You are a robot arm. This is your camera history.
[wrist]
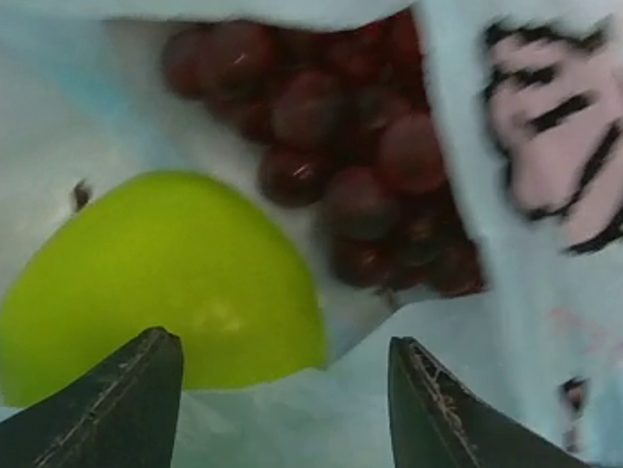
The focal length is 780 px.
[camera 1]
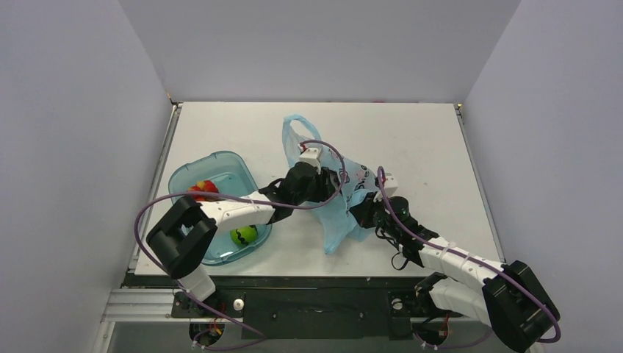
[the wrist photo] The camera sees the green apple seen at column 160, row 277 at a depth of 18.0 cm.
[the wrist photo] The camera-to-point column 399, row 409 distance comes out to 12.3 cm.
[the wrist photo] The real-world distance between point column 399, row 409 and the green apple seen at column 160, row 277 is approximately 7.7 cm.
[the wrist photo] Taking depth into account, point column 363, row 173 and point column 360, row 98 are 2.1 cm apart.
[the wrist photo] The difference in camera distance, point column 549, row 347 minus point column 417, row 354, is 4.0 cm.
